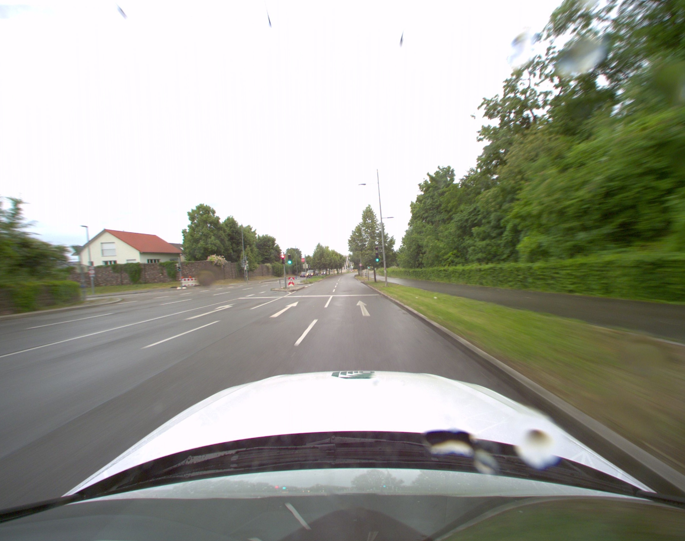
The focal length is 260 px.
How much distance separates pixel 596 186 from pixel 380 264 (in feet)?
71.6

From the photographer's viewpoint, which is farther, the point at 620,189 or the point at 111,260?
the point at 111,260

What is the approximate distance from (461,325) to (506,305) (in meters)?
1.98

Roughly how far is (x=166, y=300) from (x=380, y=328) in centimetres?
1435

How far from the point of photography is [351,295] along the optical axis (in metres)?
15.8

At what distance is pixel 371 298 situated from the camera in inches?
557

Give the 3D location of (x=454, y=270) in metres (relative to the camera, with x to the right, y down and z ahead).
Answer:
(8.99, 0.01, 20.68)

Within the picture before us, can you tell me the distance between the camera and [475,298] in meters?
9.34

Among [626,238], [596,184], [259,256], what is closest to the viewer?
[596,184]

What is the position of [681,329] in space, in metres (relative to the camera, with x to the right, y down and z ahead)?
(5.03, 0.86, 3.76)

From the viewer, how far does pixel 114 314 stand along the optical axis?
10.6 meters

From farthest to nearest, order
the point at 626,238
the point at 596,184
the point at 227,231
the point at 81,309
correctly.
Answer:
the point at 227,231, the point at 81,309, the point at 626,238, the point at 596,184

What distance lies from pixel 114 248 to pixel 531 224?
55.4 m

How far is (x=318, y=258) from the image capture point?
60.5m

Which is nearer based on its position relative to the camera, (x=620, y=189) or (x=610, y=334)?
(x=610, y=334)

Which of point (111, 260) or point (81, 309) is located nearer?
point (81, 309)

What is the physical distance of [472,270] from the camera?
58.0ft

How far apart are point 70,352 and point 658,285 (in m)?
13.7

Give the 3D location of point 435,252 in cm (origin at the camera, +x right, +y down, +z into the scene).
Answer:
(939, -176, 2619)

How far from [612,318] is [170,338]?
29.9 feet

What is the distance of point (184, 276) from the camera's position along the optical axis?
3690 cm

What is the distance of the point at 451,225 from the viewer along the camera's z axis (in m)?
26.9

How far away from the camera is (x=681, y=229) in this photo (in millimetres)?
6778
